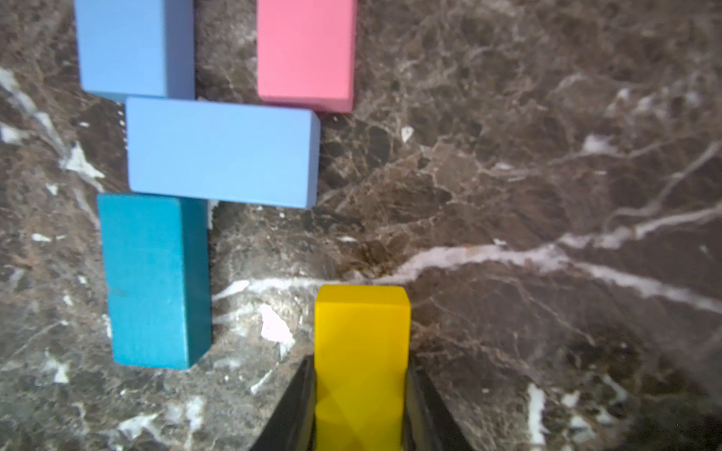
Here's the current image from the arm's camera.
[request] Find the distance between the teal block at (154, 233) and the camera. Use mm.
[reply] 87 millimeters, roughly.
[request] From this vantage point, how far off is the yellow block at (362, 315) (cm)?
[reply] I'd say 8.0 centimeters.
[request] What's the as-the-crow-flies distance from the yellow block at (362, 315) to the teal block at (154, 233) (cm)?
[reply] About 7.6 centimeters.
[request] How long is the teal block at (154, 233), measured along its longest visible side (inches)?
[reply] Somewhere around 2.3 inches.
